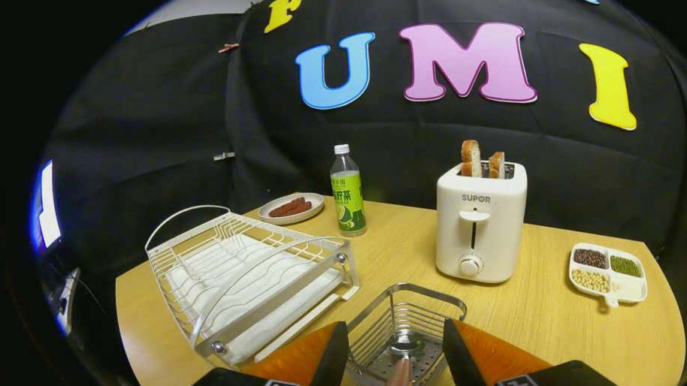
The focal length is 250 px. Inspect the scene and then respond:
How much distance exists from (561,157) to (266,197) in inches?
44.14

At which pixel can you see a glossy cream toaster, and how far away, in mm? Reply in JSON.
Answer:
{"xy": [480, 221], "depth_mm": 247}

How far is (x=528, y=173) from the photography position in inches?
18.84

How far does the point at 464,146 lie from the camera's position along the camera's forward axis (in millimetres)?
331

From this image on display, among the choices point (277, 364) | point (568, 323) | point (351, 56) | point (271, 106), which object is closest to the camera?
point (277, 364)

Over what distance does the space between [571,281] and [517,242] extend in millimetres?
121

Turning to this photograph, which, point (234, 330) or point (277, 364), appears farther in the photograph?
point (234, 330)

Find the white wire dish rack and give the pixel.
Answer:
(247, 278)

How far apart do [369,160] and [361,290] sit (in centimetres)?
49.8

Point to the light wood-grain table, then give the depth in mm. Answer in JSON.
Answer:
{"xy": [548, 315], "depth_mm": 185}

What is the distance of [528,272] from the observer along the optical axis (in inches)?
11.08

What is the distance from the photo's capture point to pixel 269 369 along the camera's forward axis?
7.7cm

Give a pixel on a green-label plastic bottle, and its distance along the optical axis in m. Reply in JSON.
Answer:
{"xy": [347, 191], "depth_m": 0.483}

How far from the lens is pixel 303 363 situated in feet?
0.279

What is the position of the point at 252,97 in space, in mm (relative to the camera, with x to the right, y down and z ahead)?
(-428, -501, 984)

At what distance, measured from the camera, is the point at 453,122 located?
0.558 metres

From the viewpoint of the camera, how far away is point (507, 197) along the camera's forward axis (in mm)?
237

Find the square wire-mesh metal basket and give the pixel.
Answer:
(405, 330)

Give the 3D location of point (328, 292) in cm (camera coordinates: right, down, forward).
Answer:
(-2.6, 15.4, 31.3)

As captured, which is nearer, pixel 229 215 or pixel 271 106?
pixel 229 215

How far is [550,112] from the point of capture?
40.0 cm

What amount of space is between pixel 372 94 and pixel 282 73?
0.429 metres
